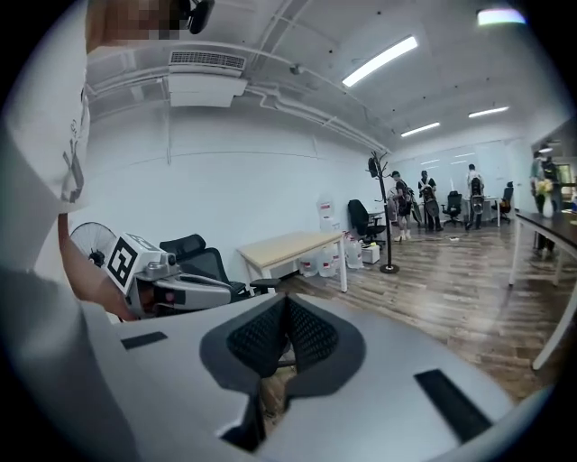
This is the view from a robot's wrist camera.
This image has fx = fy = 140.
### The chair at x=200, y=258 is how far from the camera? Round it. It may not be in the frame, in which case answer None.
0.9 m

